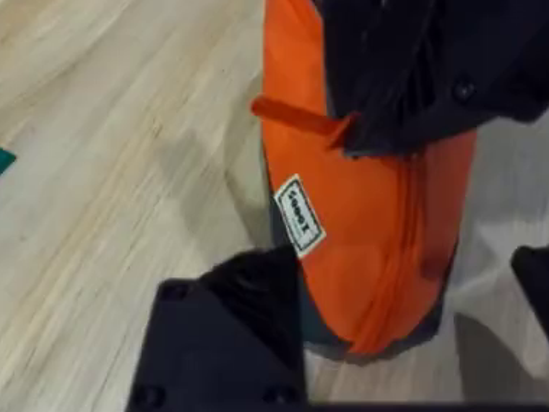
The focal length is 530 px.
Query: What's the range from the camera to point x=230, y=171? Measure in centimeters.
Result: Roughly 32.0 cm.
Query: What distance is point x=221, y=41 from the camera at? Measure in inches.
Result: Roughly 15.1 in.
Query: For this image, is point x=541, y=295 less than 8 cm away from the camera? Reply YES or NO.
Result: NO.
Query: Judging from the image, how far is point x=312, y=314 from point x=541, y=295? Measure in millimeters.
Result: Roughly 103 mm.
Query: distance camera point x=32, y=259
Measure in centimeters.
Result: Roughly 28.9 cm.
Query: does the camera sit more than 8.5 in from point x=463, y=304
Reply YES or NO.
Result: YES.
